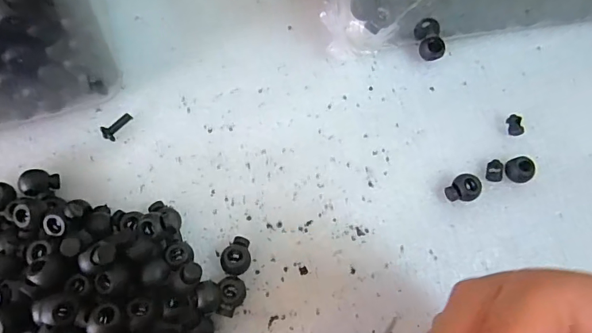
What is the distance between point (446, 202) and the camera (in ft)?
0.83

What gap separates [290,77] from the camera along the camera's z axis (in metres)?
0.28

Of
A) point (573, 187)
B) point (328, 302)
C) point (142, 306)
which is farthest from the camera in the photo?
point (573, 187)

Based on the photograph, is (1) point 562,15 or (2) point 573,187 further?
(1) point 562,15

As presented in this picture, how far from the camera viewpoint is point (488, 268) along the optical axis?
0.24 m

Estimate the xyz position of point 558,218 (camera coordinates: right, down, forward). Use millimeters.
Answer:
(153, 30, 254)

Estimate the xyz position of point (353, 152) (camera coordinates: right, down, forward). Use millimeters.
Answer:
(34, -9, 261)

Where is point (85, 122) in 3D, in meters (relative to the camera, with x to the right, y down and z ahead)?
(-0.125, -0.026, 0.258)

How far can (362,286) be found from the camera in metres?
0.23

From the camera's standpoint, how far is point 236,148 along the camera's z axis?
25.9 centimetres

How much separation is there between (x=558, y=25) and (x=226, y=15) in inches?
8.87

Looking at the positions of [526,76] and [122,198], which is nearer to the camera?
[122,198]

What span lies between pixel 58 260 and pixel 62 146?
0.08m

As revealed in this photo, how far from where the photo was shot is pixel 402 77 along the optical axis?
28.1 centimetres

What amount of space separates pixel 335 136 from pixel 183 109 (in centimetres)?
9.4

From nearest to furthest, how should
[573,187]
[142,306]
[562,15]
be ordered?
1. [142,306]
2. [573,187]
3. [562,15]

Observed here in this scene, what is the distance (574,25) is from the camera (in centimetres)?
30.0

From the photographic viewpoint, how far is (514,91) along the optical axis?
28.1 centimetres

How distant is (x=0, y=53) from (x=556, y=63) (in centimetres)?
32.2

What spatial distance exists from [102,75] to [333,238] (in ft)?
0.52

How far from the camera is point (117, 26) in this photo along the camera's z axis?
28.1 centimetres

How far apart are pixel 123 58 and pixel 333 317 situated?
0.20 m
